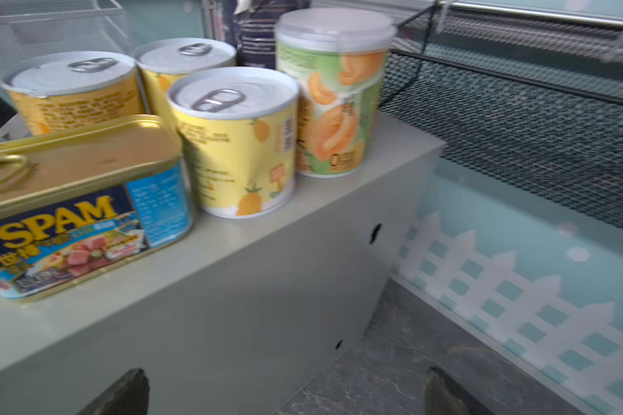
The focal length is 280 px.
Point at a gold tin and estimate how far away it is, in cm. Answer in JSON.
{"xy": [53, 207], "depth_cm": 11.6}
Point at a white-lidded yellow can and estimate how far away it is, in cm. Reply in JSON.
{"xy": [67, 89], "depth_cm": 15.6}
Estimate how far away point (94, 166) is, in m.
0.127
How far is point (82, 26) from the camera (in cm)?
41.1
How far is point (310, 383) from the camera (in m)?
0.443
